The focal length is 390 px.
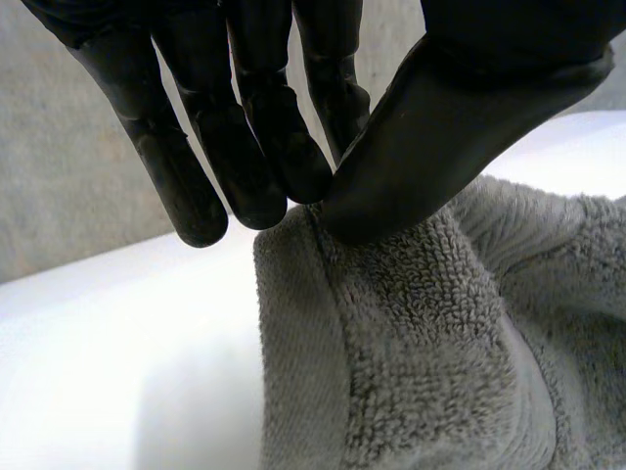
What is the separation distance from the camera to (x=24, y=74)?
0.495 m

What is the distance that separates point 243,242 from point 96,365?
242 millimetres

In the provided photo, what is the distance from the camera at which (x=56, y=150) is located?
1.743 feet

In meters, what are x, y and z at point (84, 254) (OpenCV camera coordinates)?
(-0.350, 0.024, 0.583)

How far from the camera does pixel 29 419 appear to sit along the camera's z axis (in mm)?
265

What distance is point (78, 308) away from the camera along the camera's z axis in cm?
41.2

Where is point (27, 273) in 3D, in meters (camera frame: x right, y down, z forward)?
(-0.423, 0.052, 0.563)

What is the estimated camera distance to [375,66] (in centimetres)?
66.7

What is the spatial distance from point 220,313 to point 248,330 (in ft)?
0.151

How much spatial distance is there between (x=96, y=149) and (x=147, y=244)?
154mm

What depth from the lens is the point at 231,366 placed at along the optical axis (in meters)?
0.281

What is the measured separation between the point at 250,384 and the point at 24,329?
0.937 ft

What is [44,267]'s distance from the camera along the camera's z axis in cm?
56.8

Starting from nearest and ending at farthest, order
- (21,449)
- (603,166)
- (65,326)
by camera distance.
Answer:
(21,449), (65,326), (603,166)

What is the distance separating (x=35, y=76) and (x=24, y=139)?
3.30 inches

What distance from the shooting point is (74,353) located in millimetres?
330

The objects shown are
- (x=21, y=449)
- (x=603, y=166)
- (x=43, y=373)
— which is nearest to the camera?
(x=21, y=449)

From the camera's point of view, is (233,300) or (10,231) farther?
(10,231)

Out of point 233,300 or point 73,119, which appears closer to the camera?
point 233,300

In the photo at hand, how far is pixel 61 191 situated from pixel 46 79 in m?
0.150

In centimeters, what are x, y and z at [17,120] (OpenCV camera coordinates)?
(-39.5, -15.6, 50.6)

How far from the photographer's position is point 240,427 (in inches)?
9.01

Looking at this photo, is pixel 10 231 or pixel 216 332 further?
pixel 10 231
